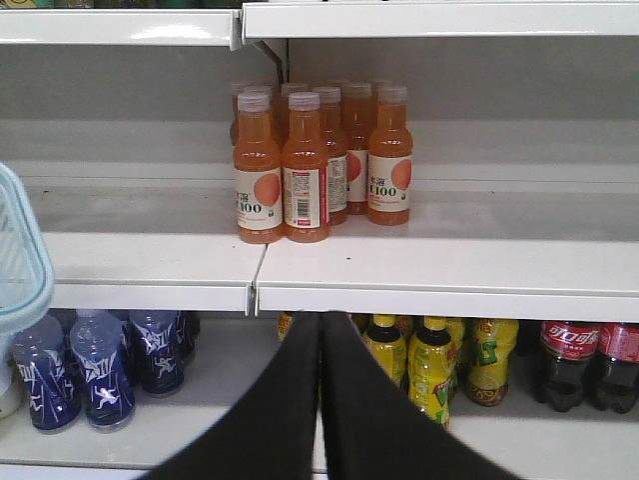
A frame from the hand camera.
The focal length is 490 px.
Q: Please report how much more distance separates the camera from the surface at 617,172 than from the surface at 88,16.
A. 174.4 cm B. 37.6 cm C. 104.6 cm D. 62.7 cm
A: B
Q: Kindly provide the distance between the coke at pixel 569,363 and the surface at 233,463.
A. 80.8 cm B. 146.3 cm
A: A
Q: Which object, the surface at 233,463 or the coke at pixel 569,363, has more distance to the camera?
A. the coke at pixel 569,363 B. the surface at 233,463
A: A
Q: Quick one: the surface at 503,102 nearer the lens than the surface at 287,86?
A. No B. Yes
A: A
